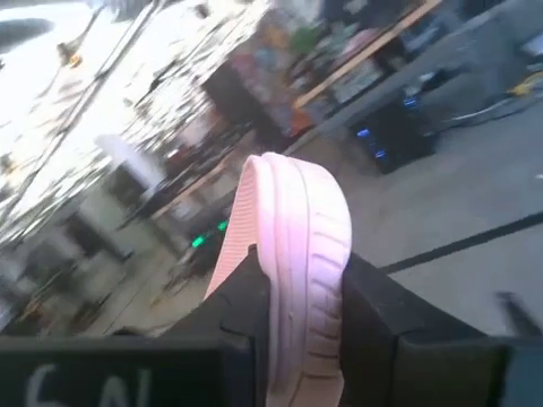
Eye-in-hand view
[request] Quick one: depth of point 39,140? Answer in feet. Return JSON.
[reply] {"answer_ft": 13.0}
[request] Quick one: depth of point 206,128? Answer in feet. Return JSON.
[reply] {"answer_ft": 12.8}
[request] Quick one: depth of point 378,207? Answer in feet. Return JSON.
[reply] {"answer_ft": 8.5}
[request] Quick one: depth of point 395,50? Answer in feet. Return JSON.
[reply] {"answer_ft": 9.0}
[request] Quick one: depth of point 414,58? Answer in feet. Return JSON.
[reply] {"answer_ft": 8.9}
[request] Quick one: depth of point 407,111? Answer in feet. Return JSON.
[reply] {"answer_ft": 8.4}
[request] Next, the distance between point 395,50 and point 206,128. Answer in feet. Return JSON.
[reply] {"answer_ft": 6.6}
